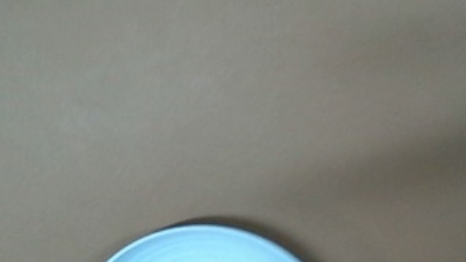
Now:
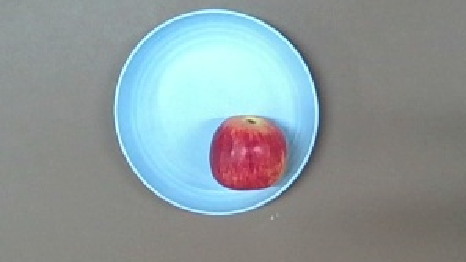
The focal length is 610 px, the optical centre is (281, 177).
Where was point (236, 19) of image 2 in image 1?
[211, 229]
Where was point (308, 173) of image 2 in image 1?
out of view
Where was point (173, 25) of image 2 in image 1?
[130, 250]
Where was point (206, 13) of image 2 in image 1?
[170, 230]
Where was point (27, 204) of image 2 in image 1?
out of view
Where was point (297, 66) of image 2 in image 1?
out of view
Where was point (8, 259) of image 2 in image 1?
out of view
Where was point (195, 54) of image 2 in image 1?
out of view
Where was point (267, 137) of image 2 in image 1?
out of view
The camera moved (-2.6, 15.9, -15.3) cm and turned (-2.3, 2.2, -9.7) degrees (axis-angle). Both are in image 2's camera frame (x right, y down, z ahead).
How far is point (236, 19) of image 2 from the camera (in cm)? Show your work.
Same point in image 1: (211, 229)
Lens distortion: small
Corrected for the turn = (211, 229) rotated by (2.3, -2.2, 9.7) degrees = (182, 190)
Disparity in y = 190 - 19 = 171 px
Pixels from centre = 190 - 177 = 13 px
Depth = (focal length × move down - pixels from centre × move ahead) / disparity = (610 × 15.9 - 13 × (-15.3)) / 171 = (9699 - (-198.9)) / 171 = 9897.9 / 171 = 57.9 cm
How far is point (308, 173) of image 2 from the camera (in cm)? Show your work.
Same point in image 1: out of view, so can't triangulate
Depth by eye ≈ 61.8 cm
